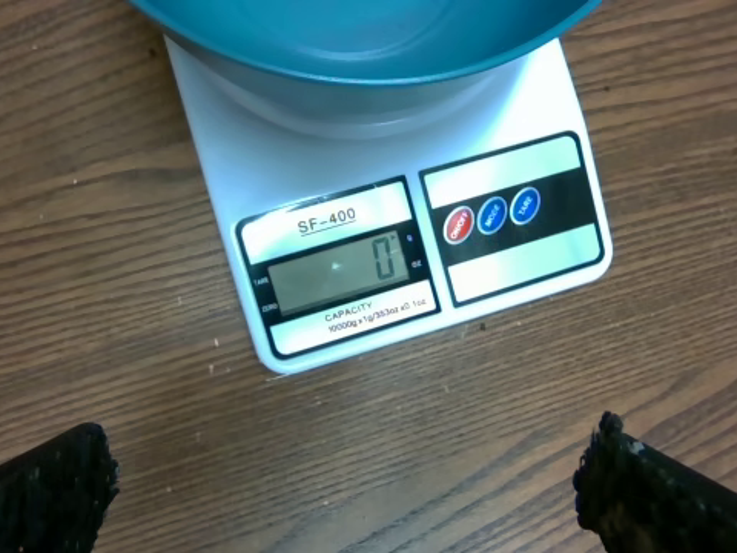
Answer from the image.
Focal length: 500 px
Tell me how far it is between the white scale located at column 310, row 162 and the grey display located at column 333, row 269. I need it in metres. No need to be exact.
Approximately 0.04 metres
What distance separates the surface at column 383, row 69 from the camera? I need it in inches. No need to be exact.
Approximately 7 inches
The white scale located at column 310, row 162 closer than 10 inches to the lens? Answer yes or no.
Yes
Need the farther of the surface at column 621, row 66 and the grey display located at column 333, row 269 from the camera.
The surface at column 621, row 66
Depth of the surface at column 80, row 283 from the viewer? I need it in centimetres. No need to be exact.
Approximately 20 centimetres
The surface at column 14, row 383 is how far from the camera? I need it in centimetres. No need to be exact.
Approximately 19 centimetres
